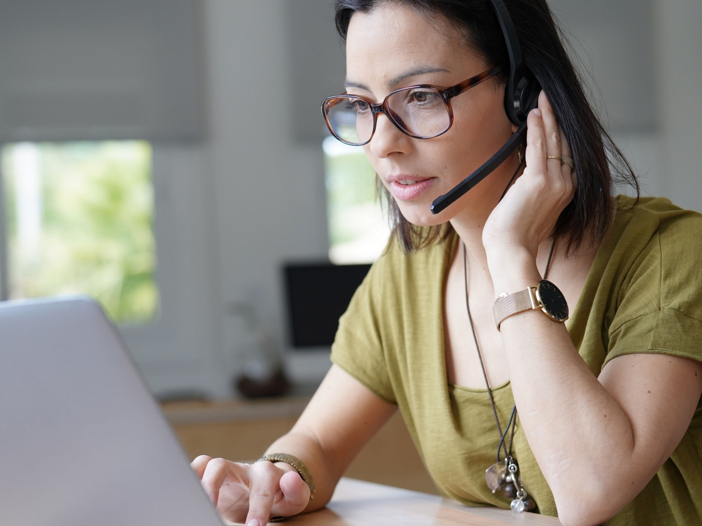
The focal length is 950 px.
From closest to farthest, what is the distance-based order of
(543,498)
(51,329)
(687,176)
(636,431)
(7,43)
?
(51,329), (636,431), (543,498), (7,43), (687,176)

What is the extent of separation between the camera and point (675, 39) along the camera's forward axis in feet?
15.1

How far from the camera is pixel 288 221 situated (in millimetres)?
4161

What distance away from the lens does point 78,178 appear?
402 centimetres

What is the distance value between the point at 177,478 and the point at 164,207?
356cm

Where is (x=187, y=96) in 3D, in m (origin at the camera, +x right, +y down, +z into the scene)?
(-0.70, -0.71, 4.03)

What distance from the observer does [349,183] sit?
428 cm

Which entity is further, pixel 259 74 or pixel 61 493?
pixel 259 74

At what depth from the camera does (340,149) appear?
13.9 feet

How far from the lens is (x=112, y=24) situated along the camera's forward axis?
13.0 feet

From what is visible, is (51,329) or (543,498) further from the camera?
(543,498)

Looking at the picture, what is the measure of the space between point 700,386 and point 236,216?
3222 millimetres

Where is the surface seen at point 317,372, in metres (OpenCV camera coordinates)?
(-0.15, 0.48, 4.19)

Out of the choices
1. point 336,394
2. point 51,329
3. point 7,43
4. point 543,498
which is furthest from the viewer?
point 7,43

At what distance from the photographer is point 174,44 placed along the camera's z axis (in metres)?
4.01

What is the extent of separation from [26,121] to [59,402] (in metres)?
3.50

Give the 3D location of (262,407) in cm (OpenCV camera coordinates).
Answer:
(-31, 50, 330)

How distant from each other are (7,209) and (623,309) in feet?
11.1

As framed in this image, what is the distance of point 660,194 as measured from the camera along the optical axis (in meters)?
4.86

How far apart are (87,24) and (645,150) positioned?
2.64 m

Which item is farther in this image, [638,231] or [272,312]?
[272,312]

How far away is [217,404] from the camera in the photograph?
133 inches

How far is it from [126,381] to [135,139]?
11.4 ft
